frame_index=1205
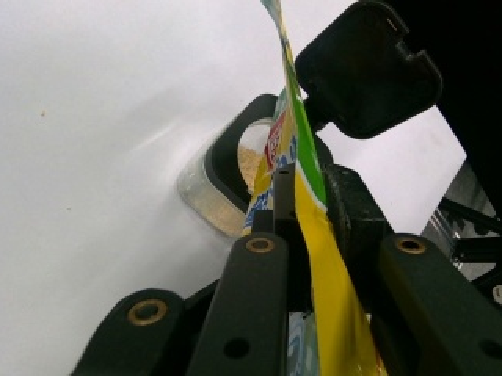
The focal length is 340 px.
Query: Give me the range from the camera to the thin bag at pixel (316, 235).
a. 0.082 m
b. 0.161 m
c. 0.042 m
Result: a
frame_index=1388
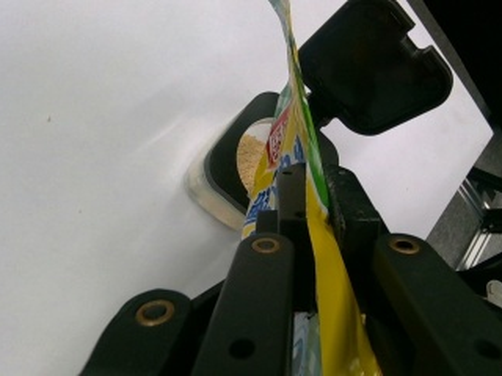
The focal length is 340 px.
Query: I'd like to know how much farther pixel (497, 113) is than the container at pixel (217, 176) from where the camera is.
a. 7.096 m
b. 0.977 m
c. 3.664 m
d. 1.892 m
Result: b
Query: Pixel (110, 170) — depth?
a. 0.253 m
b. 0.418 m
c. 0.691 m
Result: a
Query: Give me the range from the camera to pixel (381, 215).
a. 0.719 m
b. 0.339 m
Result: b
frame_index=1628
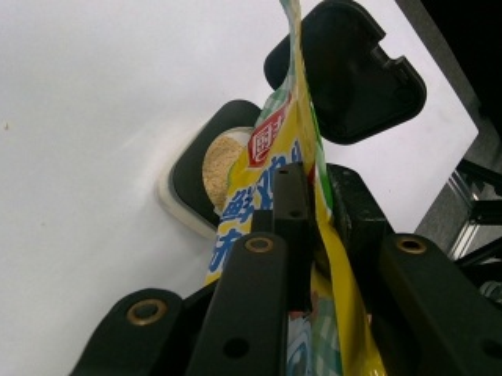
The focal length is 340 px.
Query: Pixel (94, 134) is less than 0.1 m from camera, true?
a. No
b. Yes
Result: a
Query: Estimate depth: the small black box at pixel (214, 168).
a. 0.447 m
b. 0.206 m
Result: b
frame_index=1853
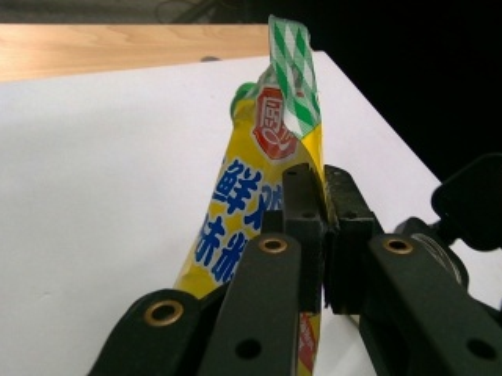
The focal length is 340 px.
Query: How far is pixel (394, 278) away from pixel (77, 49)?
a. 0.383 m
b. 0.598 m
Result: a
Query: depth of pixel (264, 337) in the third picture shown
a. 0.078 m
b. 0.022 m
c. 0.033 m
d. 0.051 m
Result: d
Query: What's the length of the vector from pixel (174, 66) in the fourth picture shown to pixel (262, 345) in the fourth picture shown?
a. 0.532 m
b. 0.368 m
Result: b
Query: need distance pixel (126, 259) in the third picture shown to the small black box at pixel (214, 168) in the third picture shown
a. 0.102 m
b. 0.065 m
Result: a
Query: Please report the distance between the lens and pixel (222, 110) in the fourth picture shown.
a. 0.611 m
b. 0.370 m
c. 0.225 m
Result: b
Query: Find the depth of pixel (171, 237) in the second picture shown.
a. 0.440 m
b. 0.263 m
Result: b
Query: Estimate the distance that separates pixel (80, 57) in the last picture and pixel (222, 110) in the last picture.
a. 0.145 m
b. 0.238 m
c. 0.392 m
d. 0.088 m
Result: a
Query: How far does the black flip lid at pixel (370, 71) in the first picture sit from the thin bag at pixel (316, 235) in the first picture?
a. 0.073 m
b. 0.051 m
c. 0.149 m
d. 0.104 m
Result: c
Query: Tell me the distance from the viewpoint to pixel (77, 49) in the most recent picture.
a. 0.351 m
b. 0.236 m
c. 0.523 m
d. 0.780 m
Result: a
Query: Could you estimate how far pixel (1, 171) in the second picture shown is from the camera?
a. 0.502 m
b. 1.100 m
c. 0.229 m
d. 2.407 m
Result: c
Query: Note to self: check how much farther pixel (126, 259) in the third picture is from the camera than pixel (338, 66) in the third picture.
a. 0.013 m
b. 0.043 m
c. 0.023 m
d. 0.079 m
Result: d
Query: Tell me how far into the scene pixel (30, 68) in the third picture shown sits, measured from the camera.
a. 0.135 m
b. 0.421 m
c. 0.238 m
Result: c
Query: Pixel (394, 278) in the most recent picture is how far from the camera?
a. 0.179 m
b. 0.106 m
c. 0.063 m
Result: c
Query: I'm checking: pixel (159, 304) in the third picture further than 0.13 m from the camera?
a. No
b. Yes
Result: a
